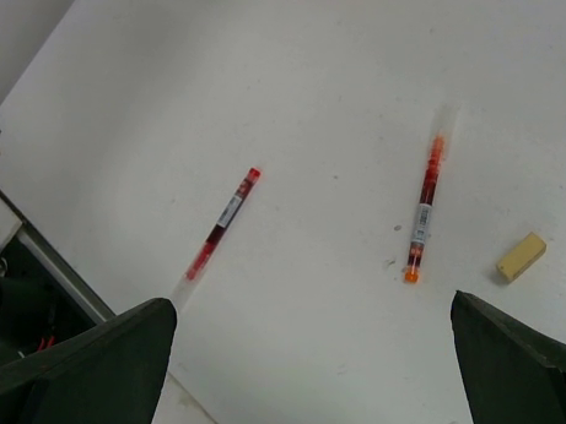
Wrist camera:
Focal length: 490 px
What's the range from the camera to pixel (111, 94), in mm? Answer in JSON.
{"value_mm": 558}
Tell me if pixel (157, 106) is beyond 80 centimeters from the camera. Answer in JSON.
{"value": false}
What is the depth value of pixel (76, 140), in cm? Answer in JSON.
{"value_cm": 55.9}
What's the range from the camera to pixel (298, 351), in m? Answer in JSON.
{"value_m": 0.365}
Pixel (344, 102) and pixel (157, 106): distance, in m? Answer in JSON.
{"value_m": 0.207}
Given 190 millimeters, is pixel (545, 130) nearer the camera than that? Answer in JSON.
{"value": false}
